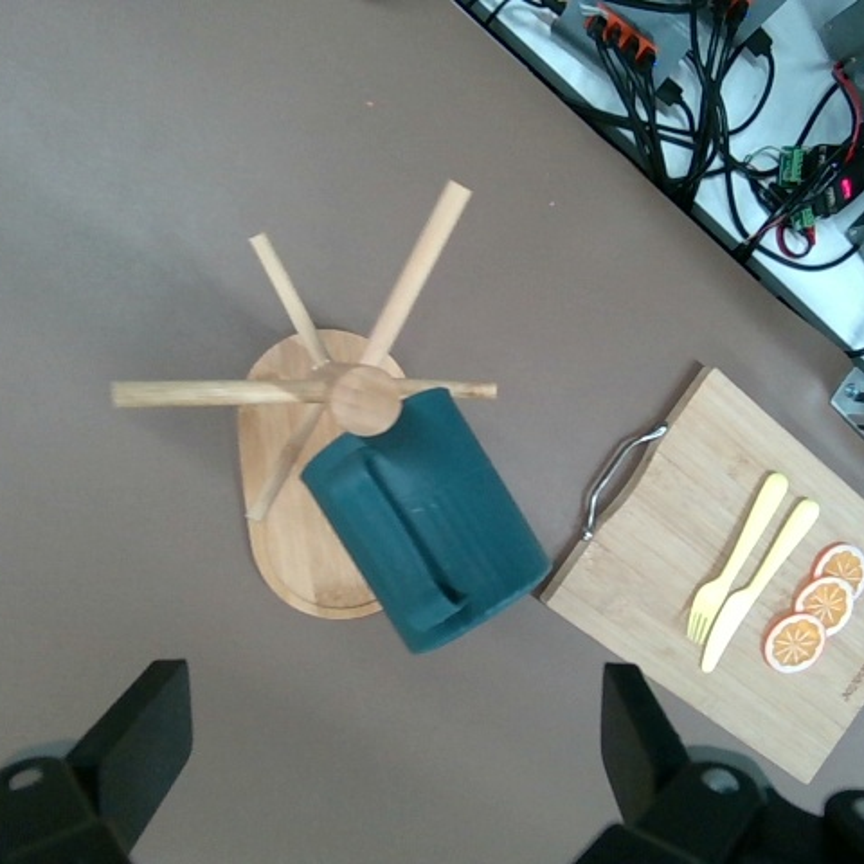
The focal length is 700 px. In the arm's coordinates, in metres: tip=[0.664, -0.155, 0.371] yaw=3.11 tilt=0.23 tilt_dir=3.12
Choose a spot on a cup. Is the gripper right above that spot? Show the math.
Cup: at (416, 522)
Going straight down, the gripper lands at: (315, 482)
Error right in the image ≈ 0.028 m
Error up in the image ≈ 0.018 m (measured in the arm's xy plane; from this camera angle, the point appears below the landing spot)
Image right, in the arm's axes = (cos(yaw), sin(yaw)) = (cos(3.11), sin(3.11)) = (-1.000, 0.032)
Image up, in the arm's axes = (-sin(yaw), cos(yaw)) = (-0.032, -1.000)
Move = error right * image right + error up * image up = 0.028 * (-1.000, 0.032) + 0.018 * (-0.032, -1.000) = (-0.029, -0.017) m
Target = tip + move = (0.664, -0.155) + (-0.029, -0.017) = (0.635, -0.172) m
Distance to move = sqrt((-0.029)^2 + (-0.017)^2) = 0.034 m
Lined up (within 0.02 m)? 0.034 >= 0.02, so no
